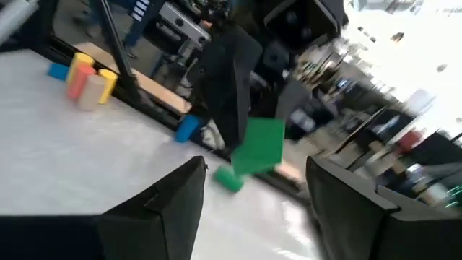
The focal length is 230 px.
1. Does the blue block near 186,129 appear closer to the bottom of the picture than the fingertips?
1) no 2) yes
1
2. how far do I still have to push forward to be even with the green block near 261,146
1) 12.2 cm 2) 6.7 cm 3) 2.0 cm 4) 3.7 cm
4
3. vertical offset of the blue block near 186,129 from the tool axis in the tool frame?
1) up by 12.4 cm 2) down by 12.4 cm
2
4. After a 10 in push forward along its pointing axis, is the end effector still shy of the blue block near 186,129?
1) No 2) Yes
2
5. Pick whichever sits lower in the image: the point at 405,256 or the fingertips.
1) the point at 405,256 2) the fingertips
1
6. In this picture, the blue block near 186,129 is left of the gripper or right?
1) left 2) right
1
